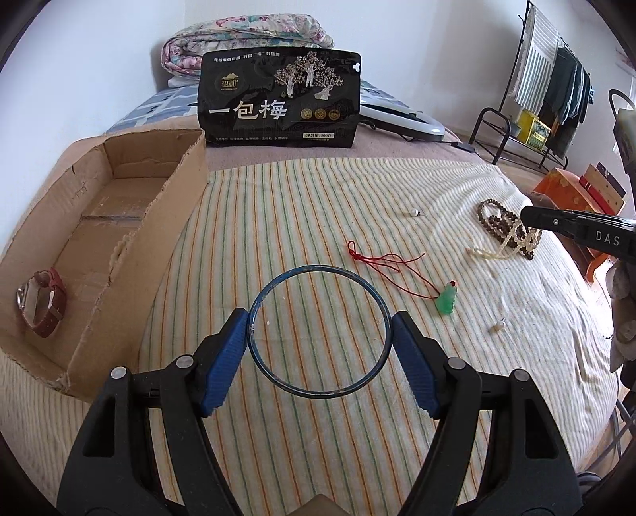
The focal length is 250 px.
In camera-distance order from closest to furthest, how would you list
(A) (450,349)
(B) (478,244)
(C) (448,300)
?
(A) (450,349), (C) (448,300), (B) (478,244)

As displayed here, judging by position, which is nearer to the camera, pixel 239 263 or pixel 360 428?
pixel 360 428

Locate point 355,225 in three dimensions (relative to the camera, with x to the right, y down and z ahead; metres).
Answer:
(0.035, -0.024, 0.230)

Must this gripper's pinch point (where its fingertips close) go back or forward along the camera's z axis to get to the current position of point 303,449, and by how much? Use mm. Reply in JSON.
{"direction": "back", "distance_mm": 26}

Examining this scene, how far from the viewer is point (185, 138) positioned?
0.216 meters

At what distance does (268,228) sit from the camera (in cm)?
21.5

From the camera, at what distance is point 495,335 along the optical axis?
165mm

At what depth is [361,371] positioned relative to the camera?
14.1cm

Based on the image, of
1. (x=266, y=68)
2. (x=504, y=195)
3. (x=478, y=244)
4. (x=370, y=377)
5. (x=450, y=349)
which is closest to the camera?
(x=370, y=377)

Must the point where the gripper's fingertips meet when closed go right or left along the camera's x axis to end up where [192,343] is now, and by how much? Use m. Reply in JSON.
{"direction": "left", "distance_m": 0.082}

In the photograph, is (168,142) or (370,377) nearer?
(370,377)

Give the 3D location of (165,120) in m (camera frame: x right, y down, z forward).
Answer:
(-0.324, -0.276, 0.388)

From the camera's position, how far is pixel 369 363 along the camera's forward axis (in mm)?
145

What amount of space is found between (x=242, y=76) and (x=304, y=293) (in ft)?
1.008

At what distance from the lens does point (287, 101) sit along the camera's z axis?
30.2cm

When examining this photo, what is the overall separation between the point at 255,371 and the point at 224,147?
309 mm

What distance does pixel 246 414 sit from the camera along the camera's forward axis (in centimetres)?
11.4

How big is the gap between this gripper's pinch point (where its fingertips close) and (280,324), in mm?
39

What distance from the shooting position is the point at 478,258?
0.726ft

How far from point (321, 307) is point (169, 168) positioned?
0.776 feet

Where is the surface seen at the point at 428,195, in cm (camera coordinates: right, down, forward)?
(13.8, -6.9, 28.1)

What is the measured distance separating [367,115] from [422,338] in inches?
17.26

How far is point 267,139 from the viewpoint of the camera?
0.326m

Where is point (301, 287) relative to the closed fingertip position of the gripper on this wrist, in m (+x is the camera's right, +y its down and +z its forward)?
(-0.012, -0.007, 0.047)

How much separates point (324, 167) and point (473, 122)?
7.262ft

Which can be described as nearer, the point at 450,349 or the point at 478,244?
the point at 450,349

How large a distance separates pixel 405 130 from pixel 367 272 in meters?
0.344
